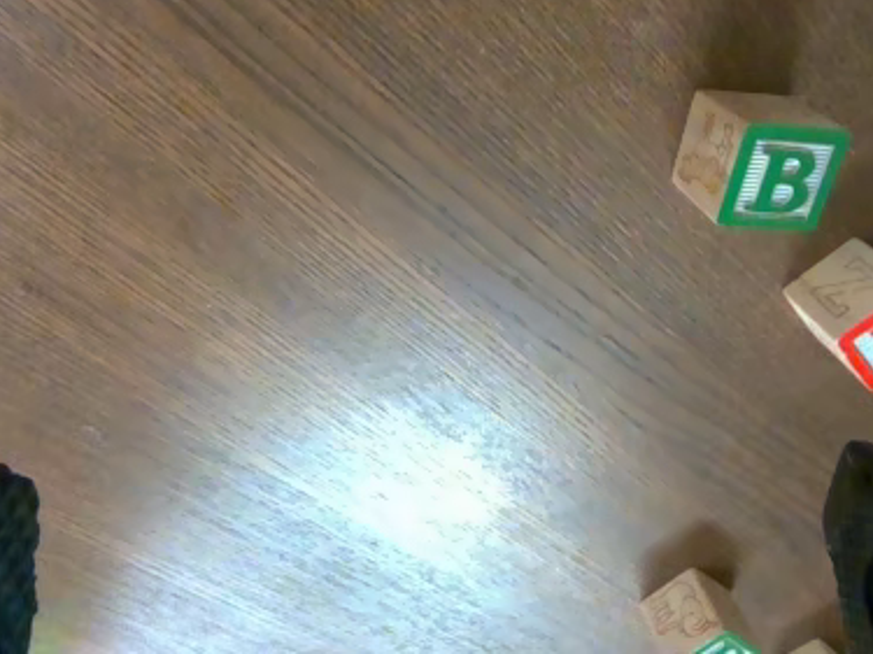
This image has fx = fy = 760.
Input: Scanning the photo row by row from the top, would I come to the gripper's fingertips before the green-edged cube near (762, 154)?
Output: no
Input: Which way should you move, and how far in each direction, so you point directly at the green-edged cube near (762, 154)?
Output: 9 centimeters to the right; 0 centimeters up
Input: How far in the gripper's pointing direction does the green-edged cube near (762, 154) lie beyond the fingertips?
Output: 12 centimeters
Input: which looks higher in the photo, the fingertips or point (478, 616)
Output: the fingertips
